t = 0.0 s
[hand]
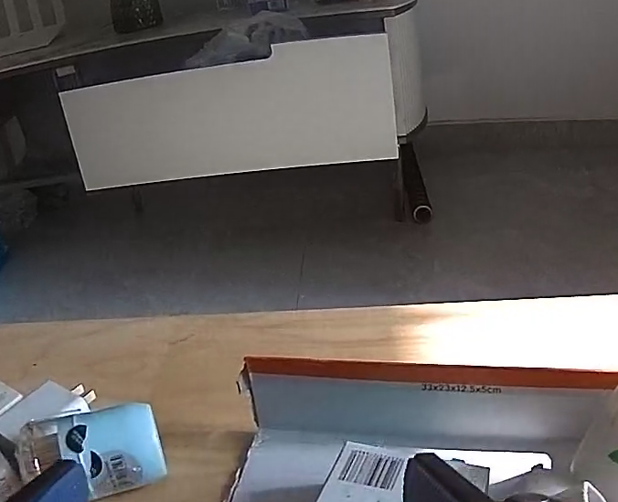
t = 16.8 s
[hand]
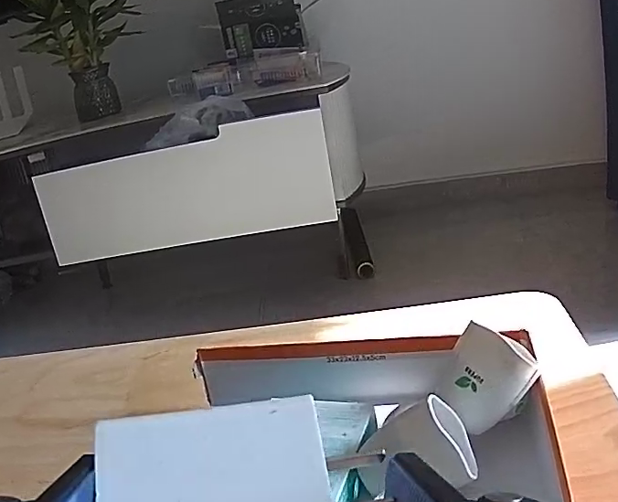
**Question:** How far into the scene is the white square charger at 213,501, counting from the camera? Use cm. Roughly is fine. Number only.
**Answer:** 11

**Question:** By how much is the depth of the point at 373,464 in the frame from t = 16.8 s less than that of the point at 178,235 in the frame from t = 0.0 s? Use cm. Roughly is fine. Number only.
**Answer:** 110

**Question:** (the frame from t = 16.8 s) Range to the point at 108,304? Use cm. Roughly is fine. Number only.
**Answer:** 160

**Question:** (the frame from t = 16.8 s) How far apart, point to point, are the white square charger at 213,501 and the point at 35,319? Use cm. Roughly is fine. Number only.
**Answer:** 162

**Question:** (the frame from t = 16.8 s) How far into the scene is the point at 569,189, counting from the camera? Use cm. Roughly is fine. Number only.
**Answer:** 176

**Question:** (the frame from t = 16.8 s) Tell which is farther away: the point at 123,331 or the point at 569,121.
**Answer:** point at 569,121

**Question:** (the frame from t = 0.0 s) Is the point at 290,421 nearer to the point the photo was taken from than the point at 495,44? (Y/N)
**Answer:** Y

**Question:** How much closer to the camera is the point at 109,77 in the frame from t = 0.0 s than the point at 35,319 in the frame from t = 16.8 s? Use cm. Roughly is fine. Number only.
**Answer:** 33

